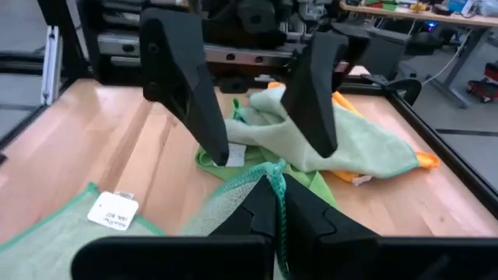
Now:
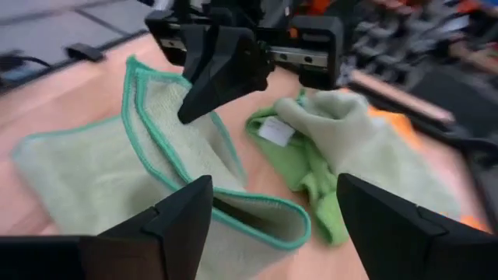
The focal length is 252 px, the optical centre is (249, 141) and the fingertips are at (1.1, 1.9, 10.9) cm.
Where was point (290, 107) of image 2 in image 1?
[231, 127]
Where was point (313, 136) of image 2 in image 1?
[267, 146]
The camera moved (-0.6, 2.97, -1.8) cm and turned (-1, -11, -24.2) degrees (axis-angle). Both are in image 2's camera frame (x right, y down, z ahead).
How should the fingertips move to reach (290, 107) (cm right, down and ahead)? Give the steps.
Same point in image 1: (231, 127)
Lens distortion: small
Corrected for the turn = (231, 127) rotated by (1, 11, 24.2) degrees = (286, 127)
Shift in y = 127 - 107 = 20 px
Pixels from centre = 127 - 141 = -14 px
Depth = (focal length · move down - pixels from centre · move ahead) / shift = (252 · 2.97 - (-14) · (-1.8)) / 20 = (748.44 - 25.2) / 20 = 723.24 / 20 = 36.2 cm
Right of the camera = (x - centre x) · depth / focal length = (290 - 249) · 36.2 / 252 = 5.9 cm
Down from the camera = (y - centre y) · depth / focal length = (107 - 141) · 36.2 / 252 = -4.9 cm
Offset = (right, down, depth) - fingertips = (5.9, -4.9, 36.2) - (1.1, 1.9, 10.9) = (4.8, -6.8, 25.3) cm
Between the fingers? no
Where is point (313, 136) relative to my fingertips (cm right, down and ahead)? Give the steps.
Same point in image 1: (267, 146)
Lens distortion: small
Corrected for the turn = (267, 146) rotated by (1, 11, 24.2) degrees = (313, 159)
Shift in y = 159 - 136 = 23 px
Pixels from centre = 159 - 141 = 18 px
Depth = (focal length · move down - pixels from centre · move ahead) / shift = (252 · 2.97 - 18 · (-1.8)) / 23 = (748.44 - (-32.4)) / 23 = 780.84 / 23 = 33.9 cm
Right of the camera = (x - centre x) · depth / focal length = (313 - 249) · 33.9 / 252 = 8.6 cm
Down from the camera = (y - centre y) · depth / focal length = (136 - 141) · 33.9 / 252 = -0.7 cm
Offset = (right, down, depth) - fingertips = (8.6, -0.7, 33.9) - (1.1, 1.9, 10.9) = (7.5, -2.6, 23.0) cm
Between the fingers? no
